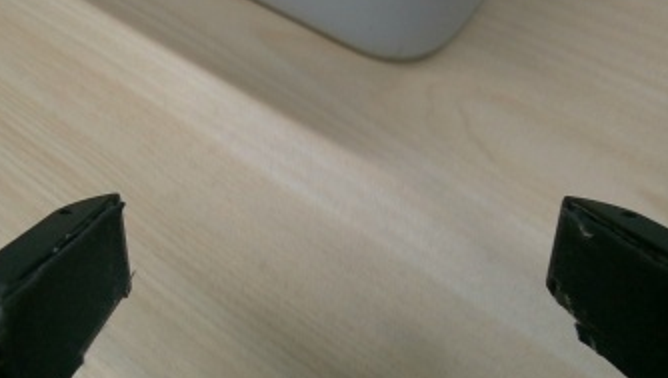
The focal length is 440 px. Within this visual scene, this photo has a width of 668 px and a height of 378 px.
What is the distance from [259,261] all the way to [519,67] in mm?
131

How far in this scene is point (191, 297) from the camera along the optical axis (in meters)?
0.135

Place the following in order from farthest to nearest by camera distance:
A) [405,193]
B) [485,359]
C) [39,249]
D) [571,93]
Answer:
[571,93]
[405,193]
[485,359]
[39,249]

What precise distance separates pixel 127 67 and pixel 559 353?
0.608 feet

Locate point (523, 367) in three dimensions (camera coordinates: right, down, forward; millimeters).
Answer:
(55, 52, 133)

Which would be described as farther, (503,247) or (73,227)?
(503,247)

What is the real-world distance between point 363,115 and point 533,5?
9.9cm

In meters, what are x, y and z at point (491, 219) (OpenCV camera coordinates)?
(0.053, 0.010, 0.153)

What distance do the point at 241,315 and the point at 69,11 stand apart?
157mm

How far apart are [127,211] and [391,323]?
0.096 metres

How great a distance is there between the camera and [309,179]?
0.508 feet

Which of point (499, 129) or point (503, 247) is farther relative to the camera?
point (499, 129)

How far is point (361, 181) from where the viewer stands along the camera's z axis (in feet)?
0.511

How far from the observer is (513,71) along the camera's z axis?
18.2cm

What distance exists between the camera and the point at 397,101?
0.171m

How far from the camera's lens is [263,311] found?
0.442 feet

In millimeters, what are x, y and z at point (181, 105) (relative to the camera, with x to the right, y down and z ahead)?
(-60, -33, 166)

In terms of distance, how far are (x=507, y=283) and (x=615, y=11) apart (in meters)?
0.141

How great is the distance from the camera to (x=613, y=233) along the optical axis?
0.251 ft

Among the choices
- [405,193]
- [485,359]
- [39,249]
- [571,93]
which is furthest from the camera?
[571,93]

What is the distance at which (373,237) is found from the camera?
14.7 centimetres

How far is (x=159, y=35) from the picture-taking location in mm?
180

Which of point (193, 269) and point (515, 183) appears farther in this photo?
point (515, 183)
